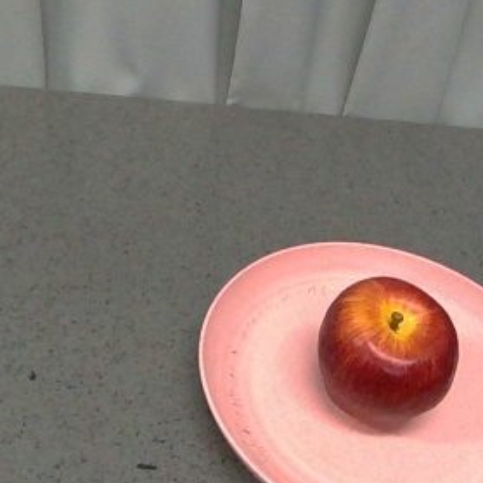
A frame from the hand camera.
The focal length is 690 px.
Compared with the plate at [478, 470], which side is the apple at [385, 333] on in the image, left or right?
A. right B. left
B.
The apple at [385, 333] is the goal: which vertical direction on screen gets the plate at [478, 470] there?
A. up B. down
A.
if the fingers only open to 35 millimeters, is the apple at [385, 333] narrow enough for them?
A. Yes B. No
B.
